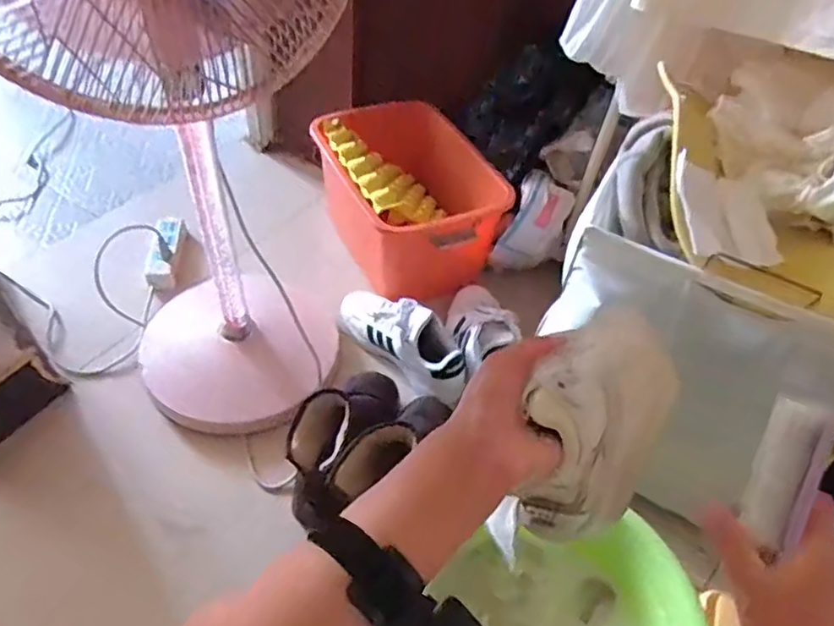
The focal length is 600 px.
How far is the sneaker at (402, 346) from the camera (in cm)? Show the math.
Opposite edges: (345, 295), (461, 394)
True size parallel to the image plane ≈ 26.0 cm
Size in the image = √((461 - 345)² + (394 - 295)²) = 153 px
Distance = focal length × true size / size in the image = 600 × 26.0 / 153 = 102.0 cm
